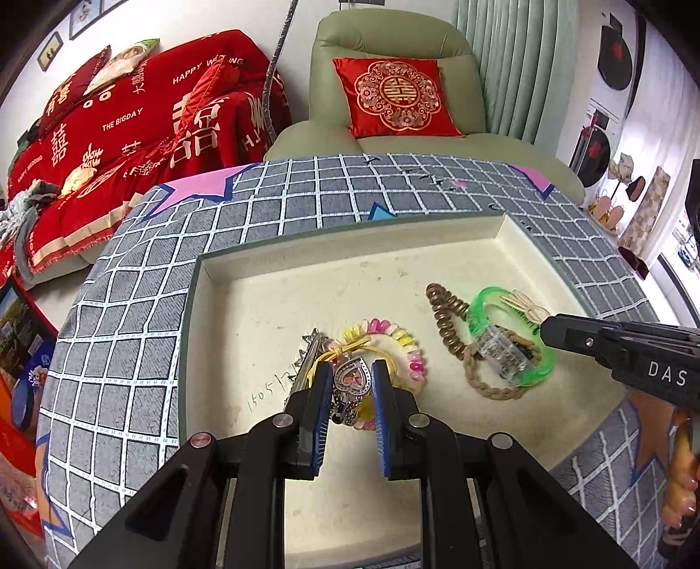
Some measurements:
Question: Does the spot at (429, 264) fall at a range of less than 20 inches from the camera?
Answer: Yep.

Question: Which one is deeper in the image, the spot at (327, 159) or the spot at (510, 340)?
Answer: The spot at (327, 159).

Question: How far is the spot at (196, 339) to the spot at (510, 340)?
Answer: 7.7 inches.

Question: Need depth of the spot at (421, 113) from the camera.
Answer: 29.4 inches.

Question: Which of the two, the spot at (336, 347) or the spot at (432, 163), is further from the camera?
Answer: The spot at (432, 163).

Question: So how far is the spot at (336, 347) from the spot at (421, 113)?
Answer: 36.2 inches.

